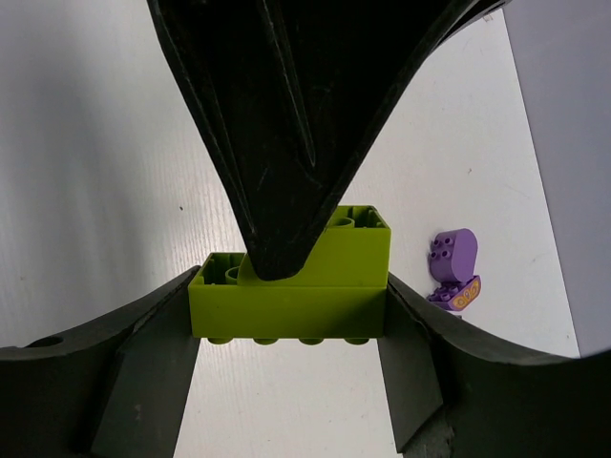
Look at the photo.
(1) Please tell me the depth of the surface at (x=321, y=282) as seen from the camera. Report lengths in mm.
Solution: About 120 mm from the camera.
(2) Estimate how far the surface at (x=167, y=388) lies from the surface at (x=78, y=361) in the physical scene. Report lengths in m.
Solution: Approximately 0.048 m.
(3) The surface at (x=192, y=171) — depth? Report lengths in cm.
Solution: 31.7 cm.
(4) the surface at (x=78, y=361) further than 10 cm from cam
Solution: Nope.
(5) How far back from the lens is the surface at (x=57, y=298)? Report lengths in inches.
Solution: The camera is 10.2 in from the surface at (x=57, y=298).
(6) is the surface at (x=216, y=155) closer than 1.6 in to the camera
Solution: Nope.
